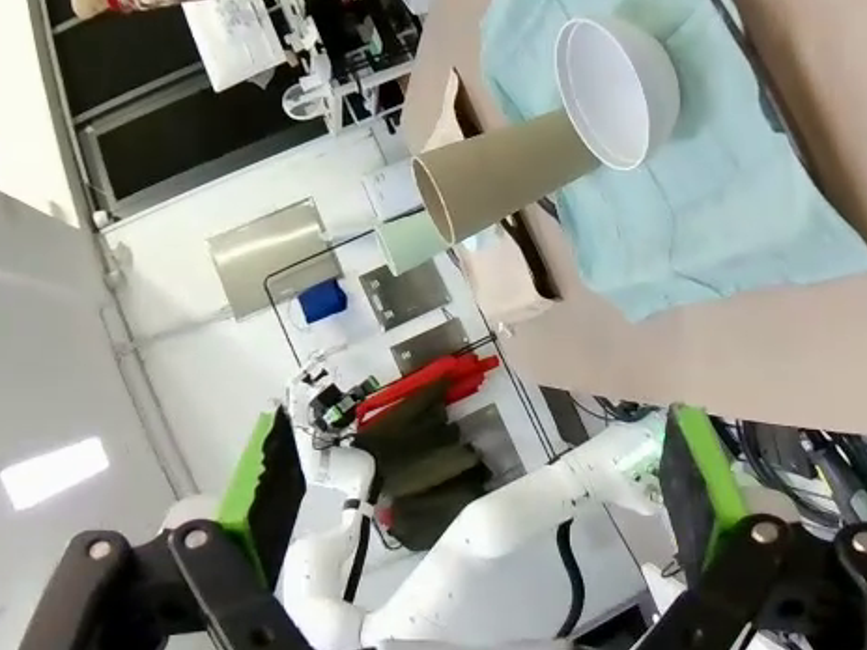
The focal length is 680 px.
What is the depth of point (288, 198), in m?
4.73
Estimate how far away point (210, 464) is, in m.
4.40
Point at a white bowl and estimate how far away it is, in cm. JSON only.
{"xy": [613, 94], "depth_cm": 49.7}
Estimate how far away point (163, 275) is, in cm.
449.6
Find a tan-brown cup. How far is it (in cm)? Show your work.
Position in the image: (475, 180)
Edges: (486, 134), (522, 205)
Size in the image = √((522 − 486)² + (205 − 134)²) = 80 px
Physical size ≈ 6.9 cm
Depth = focal length × physical size ÷ size in the image = 680 × 6.9 ÷ 80 = 58.6 cm
